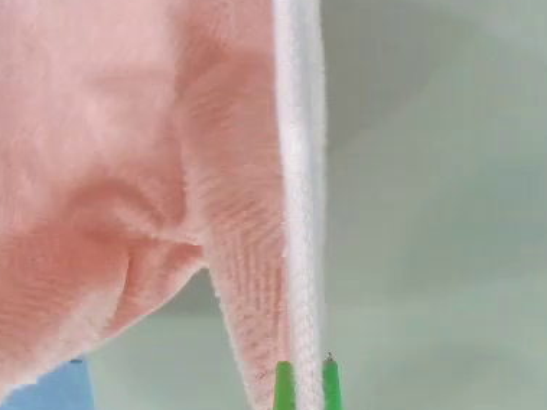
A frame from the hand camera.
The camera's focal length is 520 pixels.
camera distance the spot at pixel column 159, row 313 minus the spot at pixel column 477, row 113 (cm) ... 9.6
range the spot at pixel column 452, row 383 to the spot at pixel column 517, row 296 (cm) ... 10.3
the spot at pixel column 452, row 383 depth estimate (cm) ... 45.4
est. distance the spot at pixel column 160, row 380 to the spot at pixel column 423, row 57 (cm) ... 41.5
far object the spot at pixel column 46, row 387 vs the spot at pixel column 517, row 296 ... spot at pixel column 46, row 387
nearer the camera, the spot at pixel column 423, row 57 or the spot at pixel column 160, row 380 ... spot at pixel column 423, row 57
